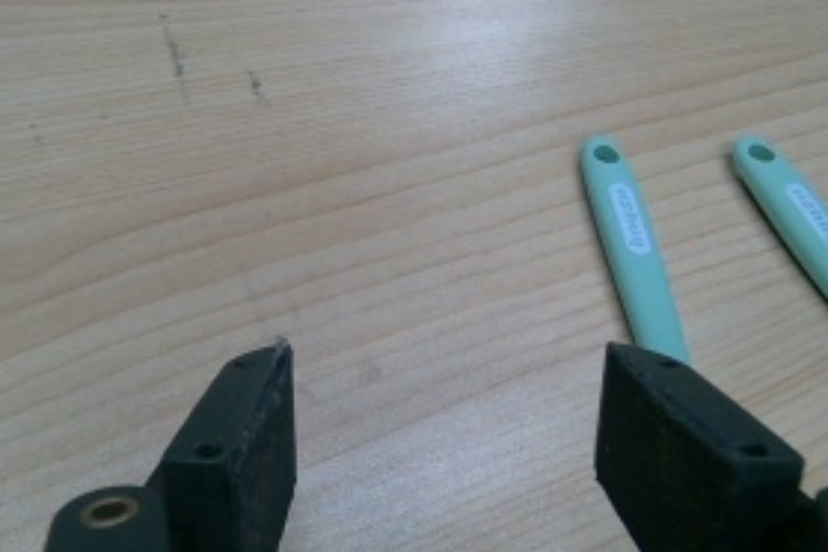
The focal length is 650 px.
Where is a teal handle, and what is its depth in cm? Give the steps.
Location: (618, 206)
Edges: (610, 259), (657, 243)
Size in pixels = √((657 − 610)² + (259 − 243)²) = 50 px
Physical size ≈ 1.4 cm
Depth = focal length × physical size / size in pixels = 650 × 1.4 / 50 = 18.2 cm
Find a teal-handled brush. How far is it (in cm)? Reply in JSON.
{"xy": [817, 241], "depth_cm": 17.7}
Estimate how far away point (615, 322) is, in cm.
16.7
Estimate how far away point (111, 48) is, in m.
0.193
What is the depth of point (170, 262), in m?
0.161
